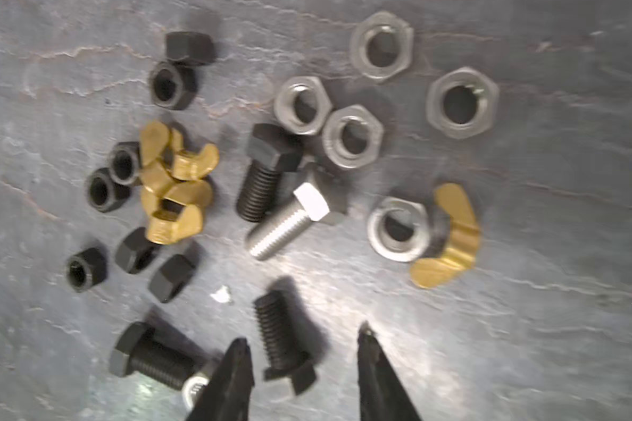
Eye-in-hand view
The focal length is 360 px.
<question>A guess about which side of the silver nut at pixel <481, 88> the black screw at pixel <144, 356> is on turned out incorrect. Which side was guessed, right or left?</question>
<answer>right</answer>
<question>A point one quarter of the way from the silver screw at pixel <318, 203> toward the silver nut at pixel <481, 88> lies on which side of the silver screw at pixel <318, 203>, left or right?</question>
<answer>right</answer>
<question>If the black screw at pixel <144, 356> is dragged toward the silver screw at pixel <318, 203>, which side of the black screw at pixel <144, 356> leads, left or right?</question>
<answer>right</answer>
